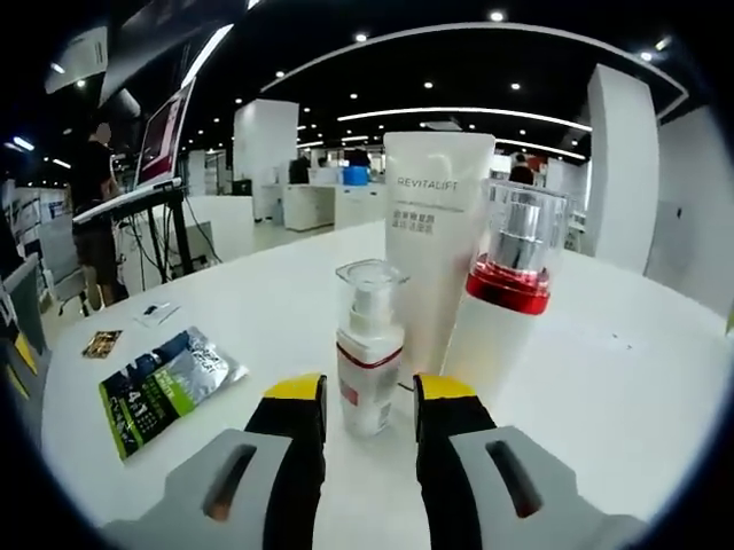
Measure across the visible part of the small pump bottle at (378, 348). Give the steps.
Actual size ≈ 3.2 cm
Endpoints: (336, 348), (403, 348)
Size in pixels = 403 - 336 = 67 px
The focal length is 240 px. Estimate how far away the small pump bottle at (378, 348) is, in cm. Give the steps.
Depth = focal length · actual size / size in pixels = 240 · 3.2 / 67 = 11.5 cm
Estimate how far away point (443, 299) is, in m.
0.116
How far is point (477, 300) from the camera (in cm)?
9.2
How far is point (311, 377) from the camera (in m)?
0.099
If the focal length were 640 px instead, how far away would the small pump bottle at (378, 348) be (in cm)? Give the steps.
Depth = focal length · actual size / size in pixels = 640 · 3.2 / 67 = 30.6 cm
